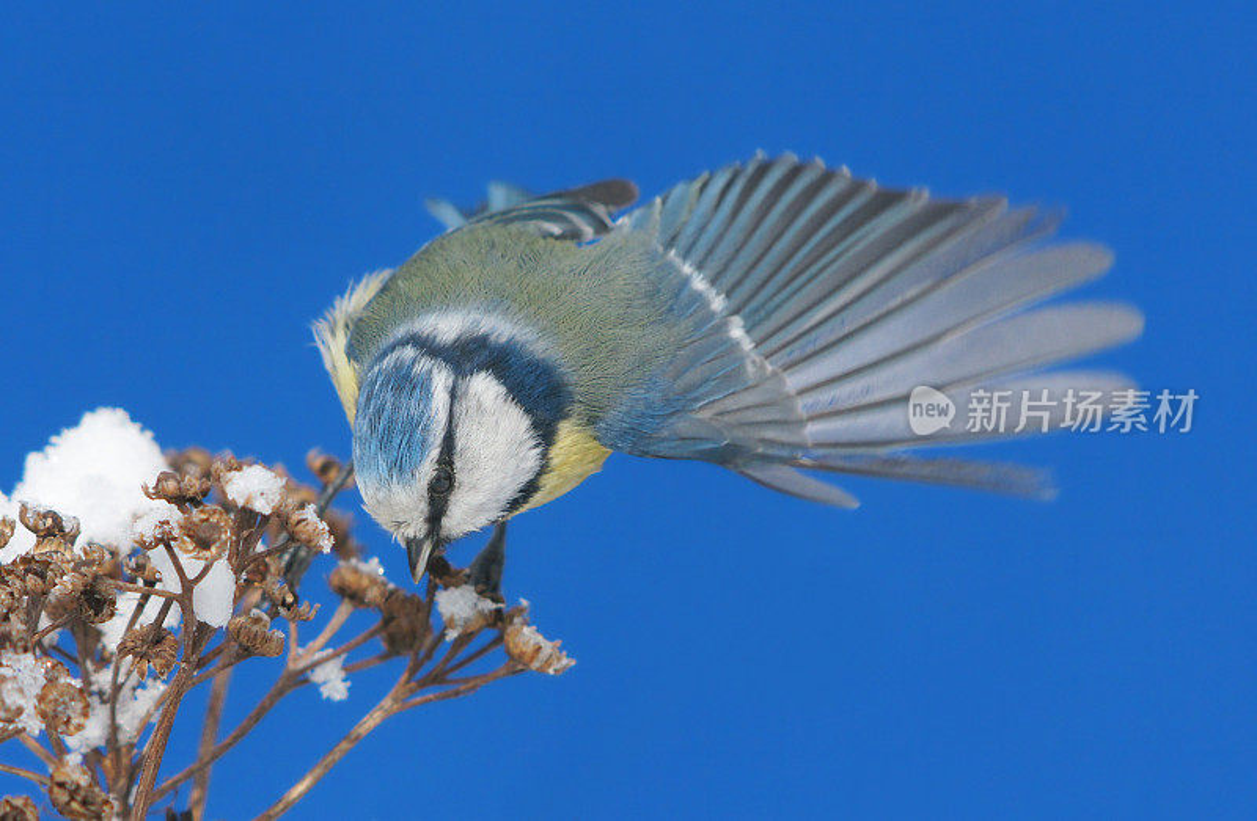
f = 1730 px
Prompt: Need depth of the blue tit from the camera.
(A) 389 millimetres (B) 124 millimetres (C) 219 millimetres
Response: (C)

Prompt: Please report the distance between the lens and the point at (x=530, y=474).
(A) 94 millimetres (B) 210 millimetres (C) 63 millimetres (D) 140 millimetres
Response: (B)

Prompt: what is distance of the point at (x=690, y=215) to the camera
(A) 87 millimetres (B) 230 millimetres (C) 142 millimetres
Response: (B)

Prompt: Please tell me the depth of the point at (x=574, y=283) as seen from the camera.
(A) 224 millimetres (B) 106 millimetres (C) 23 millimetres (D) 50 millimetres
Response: (A)

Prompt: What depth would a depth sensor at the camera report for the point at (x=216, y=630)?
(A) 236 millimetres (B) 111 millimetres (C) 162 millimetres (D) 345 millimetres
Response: (C)

